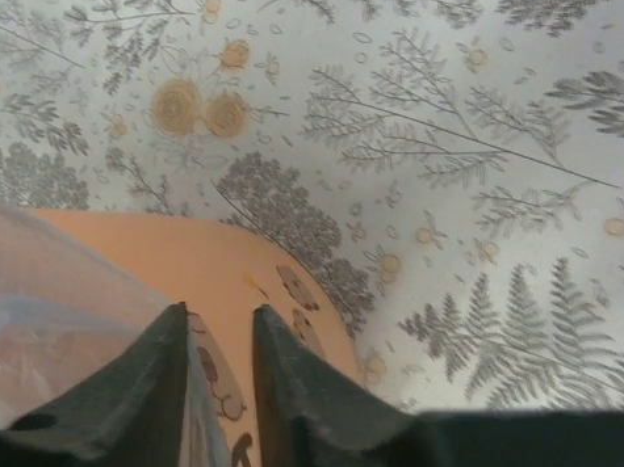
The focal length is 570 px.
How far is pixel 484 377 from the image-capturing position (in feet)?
1.036

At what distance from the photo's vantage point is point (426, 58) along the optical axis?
12.62 inches

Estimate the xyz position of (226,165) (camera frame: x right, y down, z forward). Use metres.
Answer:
(-0.056, -0.044, 0.368)

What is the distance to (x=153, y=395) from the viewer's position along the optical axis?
0.284 ft

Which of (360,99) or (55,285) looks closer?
(55,285)

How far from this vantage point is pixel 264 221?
36.0cm

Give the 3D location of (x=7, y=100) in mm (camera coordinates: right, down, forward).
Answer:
(-254, -112, 443)

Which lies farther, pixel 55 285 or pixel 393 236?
pixel 393 236

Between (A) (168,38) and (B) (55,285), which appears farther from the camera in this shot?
(A) (168,38)

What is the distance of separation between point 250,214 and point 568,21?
7.75 inches

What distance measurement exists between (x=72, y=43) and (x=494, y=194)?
0.318 metres

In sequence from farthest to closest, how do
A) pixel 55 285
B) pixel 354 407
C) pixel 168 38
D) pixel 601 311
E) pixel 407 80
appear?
pixel 168 38, pixel 407 80, pixel 601 311, pixel 55 285, pixel 354 407

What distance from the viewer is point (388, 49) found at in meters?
0.328

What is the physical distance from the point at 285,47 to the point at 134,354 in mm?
284

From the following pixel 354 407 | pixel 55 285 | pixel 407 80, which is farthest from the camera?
pixel 407 80

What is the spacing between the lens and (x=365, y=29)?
332 millimetres

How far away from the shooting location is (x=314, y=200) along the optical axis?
1.138ft

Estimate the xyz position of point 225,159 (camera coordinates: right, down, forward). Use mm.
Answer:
(-57, -48, 368)

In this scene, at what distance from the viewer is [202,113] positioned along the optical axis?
0.373m

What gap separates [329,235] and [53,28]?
276mm

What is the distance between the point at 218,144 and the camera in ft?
1.211

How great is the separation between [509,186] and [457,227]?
3.2 centimetres

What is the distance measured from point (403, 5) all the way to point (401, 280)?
0.495ft
